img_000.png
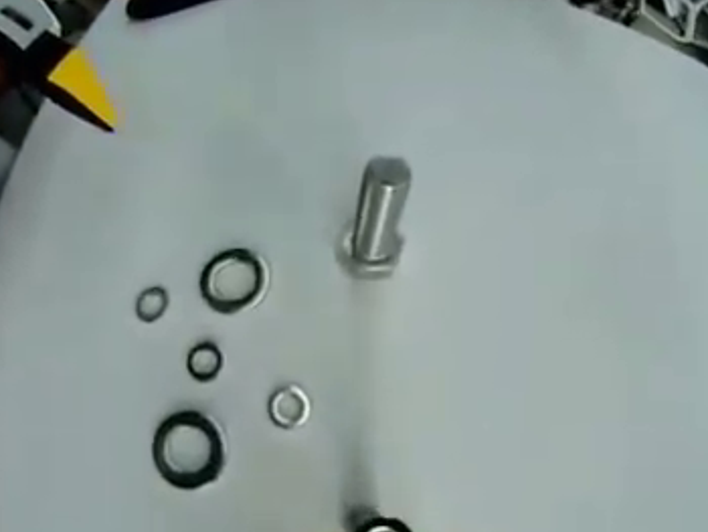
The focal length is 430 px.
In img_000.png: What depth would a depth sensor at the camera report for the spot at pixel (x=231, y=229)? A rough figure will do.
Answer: 225 mm
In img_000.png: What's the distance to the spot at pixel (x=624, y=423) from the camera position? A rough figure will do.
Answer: 191 mm
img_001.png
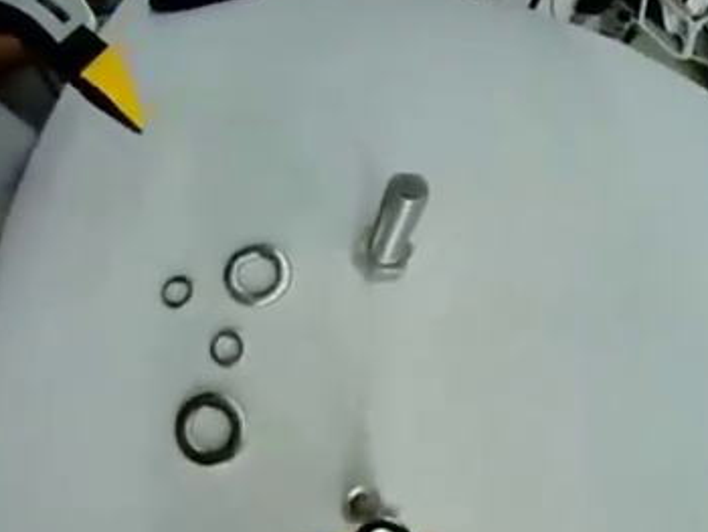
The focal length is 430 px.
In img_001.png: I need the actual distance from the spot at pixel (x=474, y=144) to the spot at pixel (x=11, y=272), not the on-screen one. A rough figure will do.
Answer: 327 mm
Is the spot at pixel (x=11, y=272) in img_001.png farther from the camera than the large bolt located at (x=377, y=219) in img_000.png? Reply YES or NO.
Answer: YES
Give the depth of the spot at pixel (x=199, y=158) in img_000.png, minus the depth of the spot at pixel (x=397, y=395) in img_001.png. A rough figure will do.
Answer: 39 mm
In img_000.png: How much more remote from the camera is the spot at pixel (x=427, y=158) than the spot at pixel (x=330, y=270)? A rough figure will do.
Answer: 43 mm
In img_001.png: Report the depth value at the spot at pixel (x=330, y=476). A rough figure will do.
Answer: 186 mm
